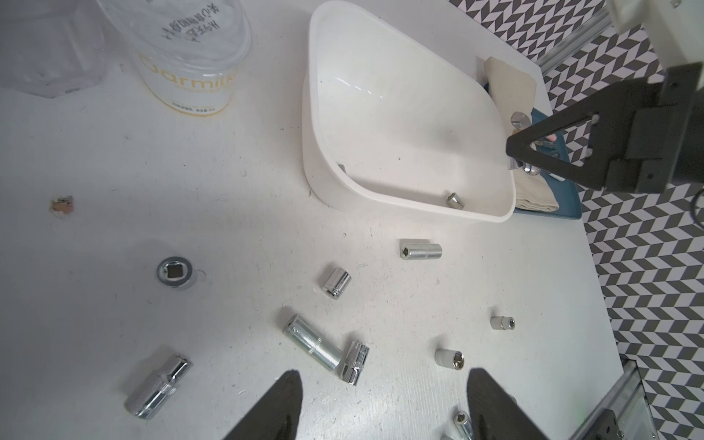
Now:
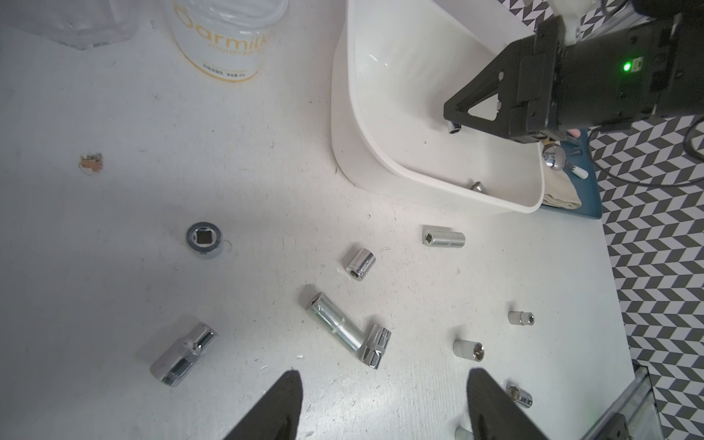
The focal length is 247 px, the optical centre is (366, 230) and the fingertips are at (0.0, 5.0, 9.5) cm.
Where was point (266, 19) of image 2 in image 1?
[229, 61]
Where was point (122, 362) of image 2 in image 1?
[95, 399]
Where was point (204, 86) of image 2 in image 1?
[174, 123]
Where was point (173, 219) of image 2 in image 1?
[145, 255]
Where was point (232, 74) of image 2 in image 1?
[201, 109]
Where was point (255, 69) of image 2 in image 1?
[226, 101]
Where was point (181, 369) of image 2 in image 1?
[155, 401]
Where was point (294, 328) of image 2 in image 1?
[271, 351]
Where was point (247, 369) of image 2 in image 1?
[224, 395]
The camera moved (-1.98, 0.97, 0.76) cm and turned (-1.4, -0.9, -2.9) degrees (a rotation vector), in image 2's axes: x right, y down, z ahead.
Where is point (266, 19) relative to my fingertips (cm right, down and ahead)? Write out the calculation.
Match in image 1: (229, 61)
Lens distortion: small, but non-square pixels can throw off triangulation
Estimated depth ~ 15.0 cm
Right of the camera ~ -6.1 cm
Down from the camera ~ -12.0 cm
Offset = (right, down, depth) - fingertips = (-6.1, -12.0, 15.0) - (0.0, 5.0, 9.5) = (-6.1, -17.0, 5.5) cm
If I closed now, would that point be between the fingertips? no
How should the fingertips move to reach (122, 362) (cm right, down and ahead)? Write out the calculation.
Match in image 1: (95, 399)
Lens distortion: small
Corrected for the turn = (95, 399) rotated by (1.4, 0.9, 2.9) degrees = (100, 374)
Shift in x = 100 - 122 = -22 px
Pixels from centre = 100 - 366 = -266 px
Depth = (focal length * move right - pixels from centre * move ahead) / shift = (247 * (-1.98) - (-266) * 0.76) / (-22) = (-489.06 - (-202.16)) / (-22) = -286.9 / (-22) = 13.0 cm
Right of the camera ~ -13.0 cm
Down from the camera ~ 6.5 cm
Offset = (right, down, depth) - fingertips = (-13.0, 6.5, 13.0) - (0.0, 5.0, 9.5) = (-13.0, 1.5, 3.5) cm
If I closed now, would that point be between the fingertips? no
